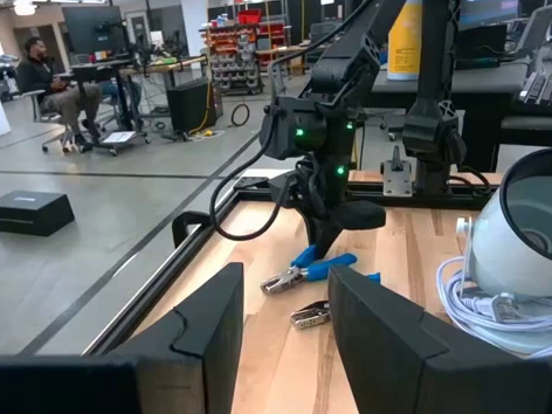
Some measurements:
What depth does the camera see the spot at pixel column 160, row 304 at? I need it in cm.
49.0 cm
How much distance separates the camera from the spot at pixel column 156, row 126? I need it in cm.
463.3 cm
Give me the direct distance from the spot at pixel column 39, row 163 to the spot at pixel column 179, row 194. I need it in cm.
212.6 cm
